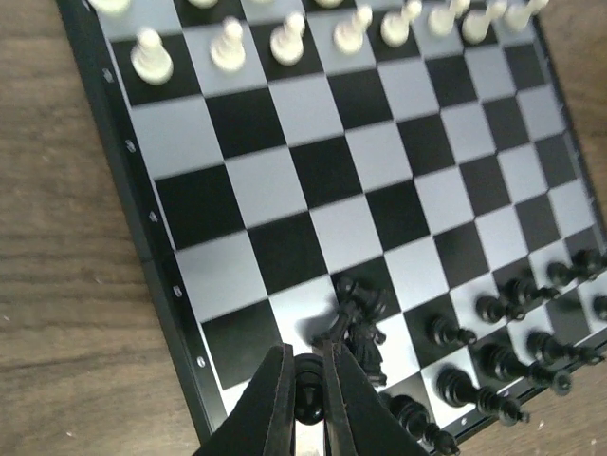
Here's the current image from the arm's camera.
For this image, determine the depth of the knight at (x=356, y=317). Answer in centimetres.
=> 17.3cm
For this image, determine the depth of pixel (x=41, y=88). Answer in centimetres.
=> 16.3cm
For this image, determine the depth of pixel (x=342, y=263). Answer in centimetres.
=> 18.3cm
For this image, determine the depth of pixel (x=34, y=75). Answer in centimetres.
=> 16.3cm
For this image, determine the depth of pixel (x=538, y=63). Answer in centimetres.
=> 24.2cm
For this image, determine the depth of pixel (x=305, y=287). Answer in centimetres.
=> 17.6cm
